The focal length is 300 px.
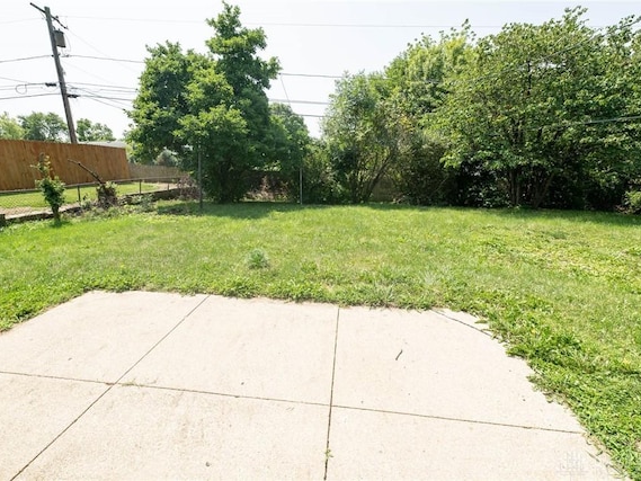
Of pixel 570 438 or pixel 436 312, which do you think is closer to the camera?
pixel 570 438

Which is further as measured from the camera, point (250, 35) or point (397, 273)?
point (250, 35)

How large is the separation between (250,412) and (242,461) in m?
0.31

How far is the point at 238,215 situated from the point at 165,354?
6362mm

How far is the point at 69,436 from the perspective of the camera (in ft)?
5.39

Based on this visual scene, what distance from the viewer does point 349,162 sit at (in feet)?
38.2

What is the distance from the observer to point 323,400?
1.92 m

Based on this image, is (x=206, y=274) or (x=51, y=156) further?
(x=51, y=156)

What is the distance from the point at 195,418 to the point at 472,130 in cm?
1137

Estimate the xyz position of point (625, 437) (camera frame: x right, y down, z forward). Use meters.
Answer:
(1.66, 1.07, 1.62)

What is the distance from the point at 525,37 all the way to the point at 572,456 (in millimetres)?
11557

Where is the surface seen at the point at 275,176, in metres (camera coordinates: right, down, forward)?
(-1.88, -2.68, 12.38)

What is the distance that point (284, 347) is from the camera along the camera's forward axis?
2.48 m

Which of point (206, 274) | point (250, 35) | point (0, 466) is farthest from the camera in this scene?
point (250, 35)

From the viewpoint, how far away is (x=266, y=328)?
276 centimetres

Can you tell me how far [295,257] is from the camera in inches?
181

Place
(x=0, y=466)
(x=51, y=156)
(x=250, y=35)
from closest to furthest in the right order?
1. (x=0, y=466)
2. (x=250, y=35)
3. (x=51, y=156)

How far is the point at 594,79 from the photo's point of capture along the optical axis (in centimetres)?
835

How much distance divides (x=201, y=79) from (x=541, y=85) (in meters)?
10.6

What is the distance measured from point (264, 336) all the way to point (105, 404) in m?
1.17

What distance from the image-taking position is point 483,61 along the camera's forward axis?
9.96 metres

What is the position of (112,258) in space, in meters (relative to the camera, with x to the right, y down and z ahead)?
(-3.17, 0.27, 4.49)

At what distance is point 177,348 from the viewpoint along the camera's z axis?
8.04ft
